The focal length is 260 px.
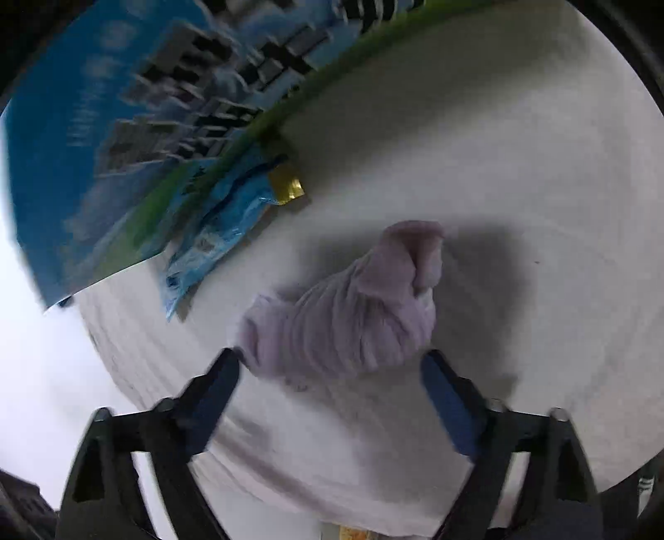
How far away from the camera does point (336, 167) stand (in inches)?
5.08

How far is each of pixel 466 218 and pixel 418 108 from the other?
2.38 inches

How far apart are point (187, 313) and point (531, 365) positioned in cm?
29.6

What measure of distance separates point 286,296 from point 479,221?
127mm

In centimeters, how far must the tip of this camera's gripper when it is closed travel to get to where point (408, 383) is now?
6.6

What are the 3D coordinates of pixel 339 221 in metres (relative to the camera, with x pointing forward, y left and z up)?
(0.139, -0.004, 0.033)

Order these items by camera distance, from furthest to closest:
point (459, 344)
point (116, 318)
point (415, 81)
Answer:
point (116, 318) > point (459, 344) > point (415, 81)

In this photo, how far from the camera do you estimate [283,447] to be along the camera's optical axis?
246 mm

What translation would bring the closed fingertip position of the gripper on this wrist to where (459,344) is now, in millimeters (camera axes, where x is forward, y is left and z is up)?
(4, -74, 0)

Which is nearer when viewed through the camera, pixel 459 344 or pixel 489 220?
pixel 489 220

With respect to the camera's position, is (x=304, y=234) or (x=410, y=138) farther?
(x=304, y=234)

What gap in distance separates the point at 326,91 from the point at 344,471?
1.079ft

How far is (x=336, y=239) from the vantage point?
0.144 meters

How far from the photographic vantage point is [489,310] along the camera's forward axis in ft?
0.395

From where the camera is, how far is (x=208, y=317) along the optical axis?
8.53 inches

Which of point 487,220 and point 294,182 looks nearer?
point 487,220

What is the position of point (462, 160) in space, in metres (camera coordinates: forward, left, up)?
(0.102, -0.063, 0.058)

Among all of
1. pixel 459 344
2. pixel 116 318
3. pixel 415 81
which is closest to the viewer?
pixel 415 81

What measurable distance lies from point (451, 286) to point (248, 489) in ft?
1.548

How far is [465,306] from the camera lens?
12.6 centimetres

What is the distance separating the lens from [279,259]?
6.47 inches

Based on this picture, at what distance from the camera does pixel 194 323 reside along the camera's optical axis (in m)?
0.231

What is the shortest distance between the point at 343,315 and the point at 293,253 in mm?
65

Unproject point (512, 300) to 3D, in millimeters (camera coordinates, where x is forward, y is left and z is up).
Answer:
(113, -98, -11)

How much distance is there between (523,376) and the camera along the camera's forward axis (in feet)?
0.399

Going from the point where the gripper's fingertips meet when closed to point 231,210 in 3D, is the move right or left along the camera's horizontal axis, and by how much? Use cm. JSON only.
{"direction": "left", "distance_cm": 6.3}

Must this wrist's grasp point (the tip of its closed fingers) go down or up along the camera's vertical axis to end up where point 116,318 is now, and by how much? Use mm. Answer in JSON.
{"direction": "down", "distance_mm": 36}
